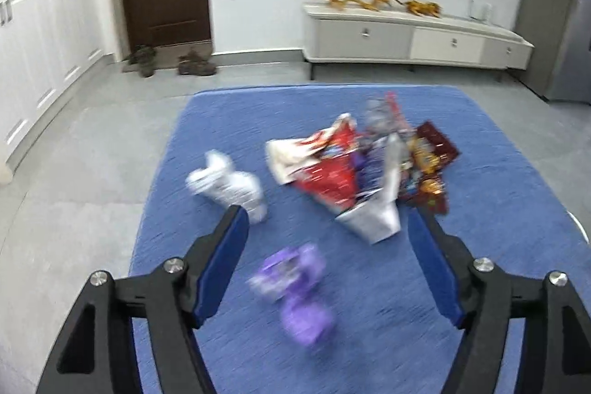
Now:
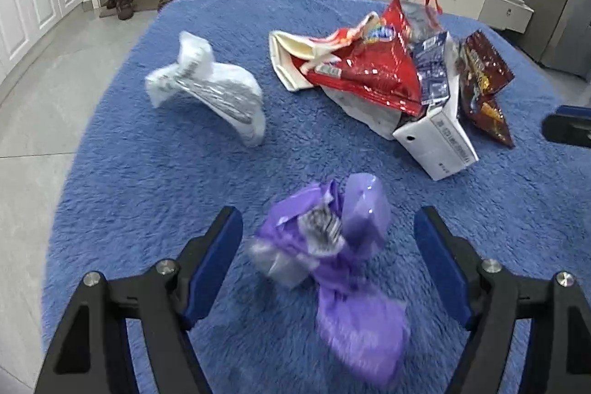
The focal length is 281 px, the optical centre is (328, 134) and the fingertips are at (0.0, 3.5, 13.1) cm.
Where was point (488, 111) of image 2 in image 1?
[428, 187]
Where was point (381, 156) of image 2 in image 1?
[336, 229]
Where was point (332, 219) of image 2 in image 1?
[293, 269]
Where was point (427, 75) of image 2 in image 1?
[371, 173]
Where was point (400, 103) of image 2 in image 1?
[343, 200]
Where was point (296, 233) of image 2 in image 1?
[275, 272]
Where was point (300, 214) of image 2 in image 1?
[277, 266]
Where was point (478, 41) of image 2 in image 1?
[426, 130]
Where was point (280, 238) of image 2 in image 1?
[267, 275]
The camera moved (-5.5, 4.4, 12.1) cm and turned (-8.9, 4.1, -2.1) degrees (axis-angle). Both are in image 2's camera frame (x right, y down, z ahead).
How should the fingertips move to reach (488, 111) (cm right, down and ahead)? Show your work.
Match in image 1: (428, 187)
Lens distortion: too large to triangulate
Estimated depth ≈ 23.8 cm
Right of the camera ≈ 15.4 cm
Down from the camera ≈ -2.2 cm
From the fingertips = (right, down, depth) - fingertips = (15.4, -2.2, 23.8) - (0.0, 3.5, 13.1) = (15.4, -5.7, 10.7) cm
Between the fingers? no
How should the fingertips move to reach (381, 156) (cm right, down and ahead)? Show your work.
Match in image 1: (336, 229)
Lens distortion: small
Without the rotation = (336, 229) rotated by (8.9, -4.1, 2.1) degrees = (313, 182)
Parallax in x = 313 - 381 = -68 px
Pixels from centre = 313 - 328 = -15 px
Depth = (focal length * move right - pixels from centre * move ahead) / parallax = (281 * (-5.5) - (-15) * 12.1) / (-68) = (-1545.5 - (-181.5)) / (-68) = -1364 / (-68) = 20.1 cm
Right of the camera = (x - centre x) * depth / focal length = (381 - 328) * 20.1 / 281 = 3.8 cm
Down from the camera = (y - centre y) * depth / focal length = (156 - 134) * 20.1 / 281 = 1.6 cm
From the fingertips = (right, down, depth) - fingertips = (3.8, 1.6, 20.1) - (0.0, 3.5, 13.1) = (3.8, -1.9, 7.0) cm
Between the fingers? no
